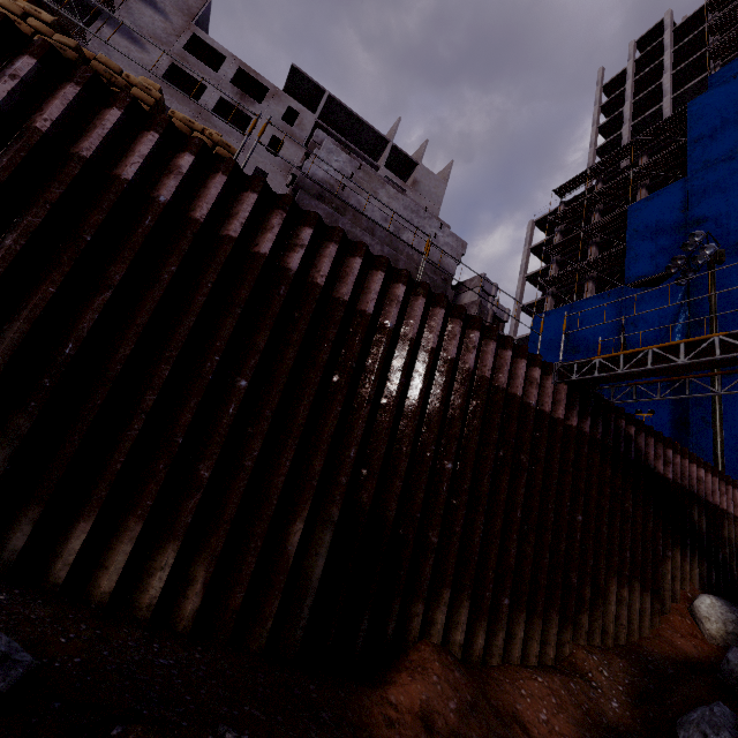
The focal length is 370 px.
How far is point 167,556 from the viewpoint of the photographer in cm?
454

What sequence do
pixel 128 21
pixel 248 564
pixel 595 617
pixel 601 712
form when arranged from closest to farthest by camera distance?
pixel 248 564
pixel 601 712
pixel 595 617
pixel 128 21

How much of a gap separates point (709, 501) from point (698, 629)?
4227 millimetres

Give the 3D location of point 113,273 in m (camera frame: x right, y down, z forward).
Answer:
(-3.30, -1.23, 4.77)

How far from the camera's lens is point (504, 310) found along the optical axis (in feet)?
29.4

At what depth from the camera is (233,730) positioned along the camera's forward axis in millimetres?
2947

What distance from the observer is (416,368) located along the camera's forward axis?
23.1ft

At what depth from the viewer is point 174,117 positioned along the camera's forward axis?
21.8 feet

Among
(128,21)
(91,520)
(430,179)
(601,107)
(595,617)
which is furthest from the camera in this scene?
(601,107)

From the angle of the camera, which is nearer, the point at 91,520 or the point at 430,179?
the point at 91,520

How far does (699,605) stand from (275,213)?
1331 cm

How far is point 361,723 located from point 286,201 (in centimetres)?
740

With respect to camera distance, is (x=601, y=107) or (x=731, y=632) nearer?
(x=731, y=632)

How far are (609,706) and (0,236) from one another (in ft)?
38.1

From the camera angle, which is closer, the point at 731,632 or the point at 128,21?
the point at 731,632

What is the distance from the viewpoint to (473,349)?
7691mm

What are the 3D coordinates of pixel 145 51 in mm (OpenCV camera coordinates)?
(-17621, -25088, 29141)

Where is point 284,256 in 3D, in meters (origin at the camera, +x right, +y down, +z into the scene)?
(-1.41, -1.86, 6.12)

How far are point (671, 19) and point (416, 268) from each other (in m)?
63.7

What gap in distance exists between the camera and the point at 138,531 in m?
4.45

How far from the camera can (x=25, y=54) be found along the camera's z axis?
15.5 ft

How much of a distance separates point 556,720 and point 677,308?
86.8ft

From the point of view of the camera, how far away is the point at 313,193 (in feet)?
23.9
